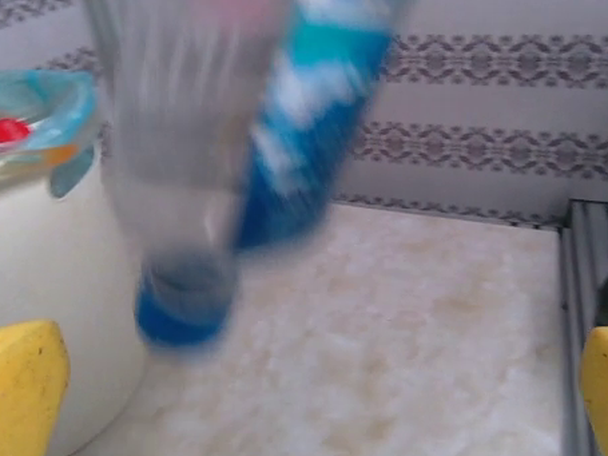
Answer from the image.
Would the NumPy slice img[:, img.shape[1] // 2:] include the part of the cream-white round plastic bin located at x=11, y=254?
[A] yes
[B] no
B
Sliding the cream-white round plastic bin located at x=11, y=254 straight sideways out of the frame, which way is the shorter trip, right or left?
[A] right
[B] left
B
